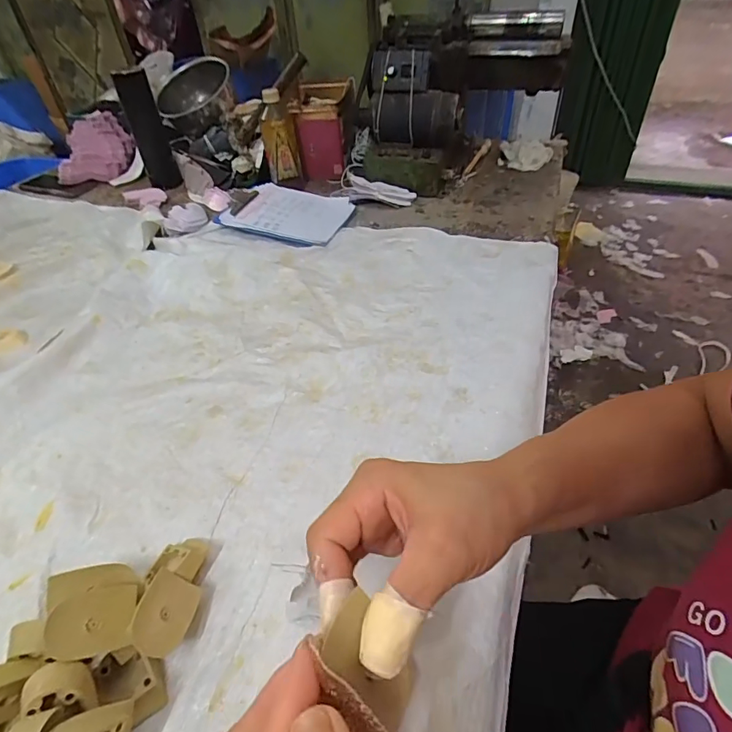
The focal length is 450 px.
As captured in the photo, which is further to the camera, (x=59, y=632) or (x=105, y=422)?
(x=105, y=422)

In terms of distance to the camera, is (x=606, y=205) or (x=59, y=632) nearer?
(x=59, y=632)

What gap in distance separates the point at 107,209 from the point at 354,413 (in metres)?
0.743

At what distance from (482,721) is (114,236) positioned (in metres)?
0.874

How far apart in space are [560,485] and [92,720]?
11.89 inches

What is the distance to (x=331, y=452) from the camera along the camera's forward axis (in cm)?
46.7

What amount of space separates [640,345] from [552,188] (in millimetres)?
950

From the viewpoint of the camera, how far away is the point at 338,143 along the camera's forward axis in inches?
36.63

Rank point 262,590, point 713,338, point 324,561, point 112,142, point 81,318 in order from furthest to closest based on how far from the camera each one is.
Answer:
point 713,338 > point 112,142 > point 81,318 > point 262,590 > point 324,561

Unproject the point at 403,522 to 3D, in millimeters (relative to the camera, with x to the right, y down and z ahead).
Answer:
(18, 74, 214)

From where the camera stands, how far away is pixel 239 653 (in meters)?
0.341

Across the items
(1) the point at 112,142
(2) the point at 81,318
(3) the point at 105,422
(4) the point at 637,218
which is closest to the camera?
(3) the point at 105,422

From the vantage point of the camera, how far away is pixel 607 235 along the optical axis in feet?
7.024

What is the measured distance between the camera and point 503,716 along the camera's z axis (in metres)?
0.310

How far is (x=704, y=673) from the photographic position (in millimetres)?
192

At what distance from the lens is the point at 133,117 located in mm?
902

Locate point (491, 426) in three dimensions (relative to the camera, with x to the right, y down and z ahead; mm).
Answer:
(132, 63, 473)

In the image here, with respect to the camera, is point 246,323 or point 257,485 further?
point 246,323

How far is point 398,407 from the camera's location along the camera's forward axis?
502 mm

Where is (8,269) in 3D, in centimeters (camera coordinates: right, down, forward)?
(-59.8, -16.1, 75.5)

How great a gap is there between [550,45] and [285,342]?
78.8cm

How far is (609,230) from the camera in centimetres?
216.2

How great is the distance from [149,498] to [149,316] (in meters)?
0.305
